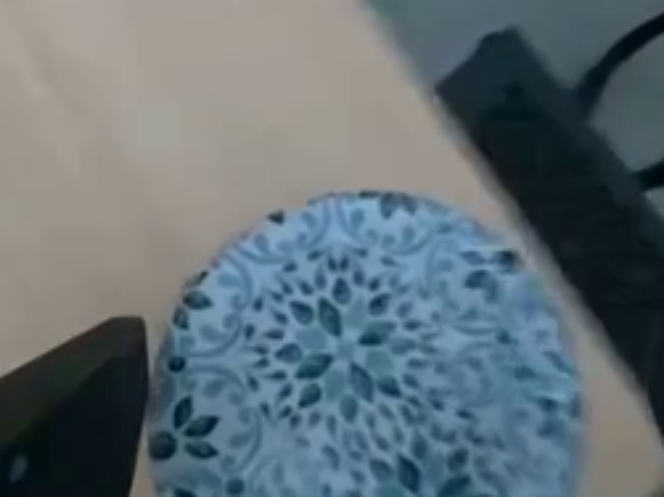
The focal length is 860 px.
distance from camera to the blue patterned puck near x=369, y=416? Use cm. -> 10.3
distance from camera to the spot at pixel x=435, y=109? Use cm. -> 16.7
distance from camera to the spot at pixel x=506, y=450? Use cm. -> 10.4
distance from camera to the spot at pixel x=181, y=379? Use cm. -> 10.2
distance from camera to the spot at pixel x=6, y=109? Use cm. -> 14.7
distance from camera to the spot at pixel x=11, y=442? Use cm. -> 7.1
